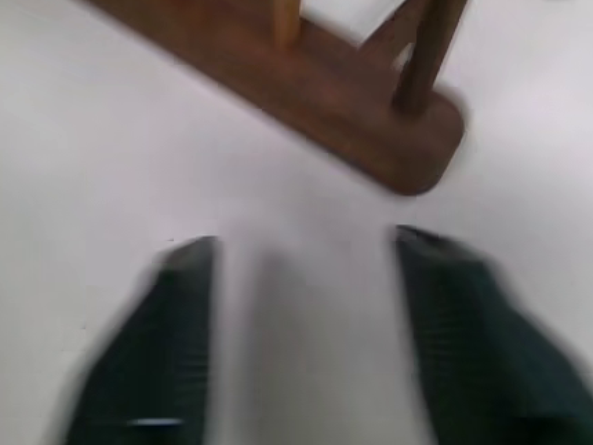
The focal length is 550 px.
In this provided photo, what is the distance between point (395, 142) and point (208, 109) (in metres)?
0.07

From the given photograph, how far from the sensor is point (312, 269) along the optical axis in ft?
0.45

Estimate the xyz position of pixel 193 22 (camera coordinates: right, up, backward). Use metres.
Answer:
(-0.029, 0.056, -0.149)

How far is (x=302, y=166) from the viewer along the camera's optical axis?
0.16m

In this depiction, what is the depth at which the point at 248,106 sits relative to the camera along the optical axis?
0.537ft

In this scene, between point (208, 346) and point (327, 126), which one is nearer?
point (208, 346)

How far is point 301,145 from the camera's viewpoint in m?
0.16

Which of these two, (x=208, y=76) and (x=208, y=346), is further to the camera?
(x=208, y=76)

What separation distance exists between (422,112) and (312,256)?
0.04 m

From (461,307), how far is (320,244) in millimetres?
70

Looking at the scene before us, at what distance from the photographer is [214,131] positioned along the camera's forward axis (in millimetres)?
163

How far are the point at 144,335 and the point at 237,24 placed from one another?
0.10m

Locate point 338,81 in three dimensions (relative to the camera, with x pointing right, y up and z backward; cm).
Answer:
(1.0, 3.5, -13.5)

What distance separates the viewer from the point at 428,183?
13.5 cm

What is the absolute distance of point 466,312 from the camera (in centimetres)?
7.4

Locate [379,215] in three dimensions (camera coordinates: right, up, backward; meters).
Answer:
(0.022, 0.002, -0.149)

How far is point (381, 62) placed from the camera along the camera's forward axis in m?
0.14

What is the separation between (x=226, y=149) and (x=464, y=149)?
0.07 m

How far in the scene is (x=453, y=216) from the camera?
5.87 inches

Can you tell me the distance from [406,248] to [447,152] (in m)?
0.04
